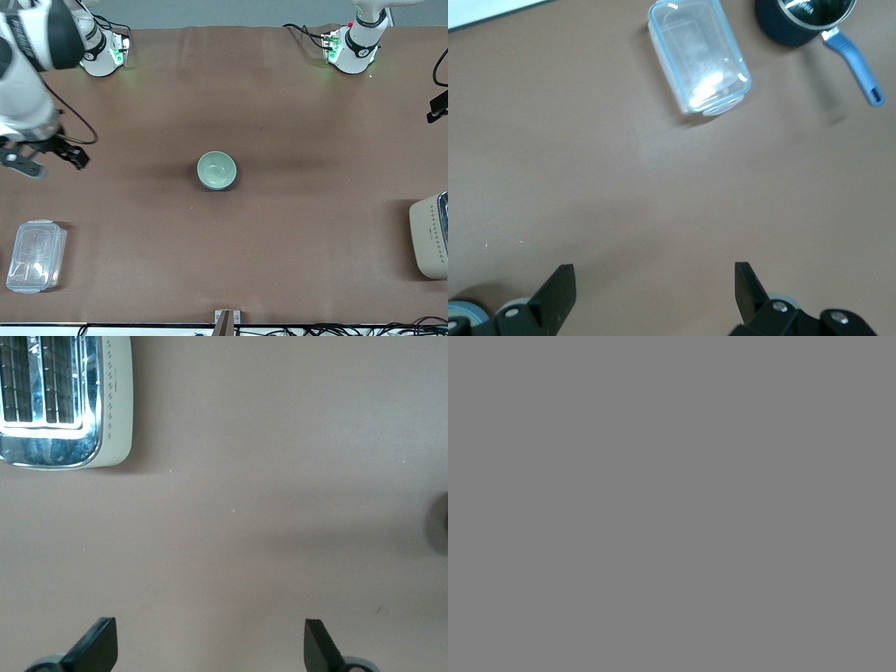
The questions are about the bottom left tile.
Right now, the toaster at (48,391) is 40.4 cm from the gripper tips.
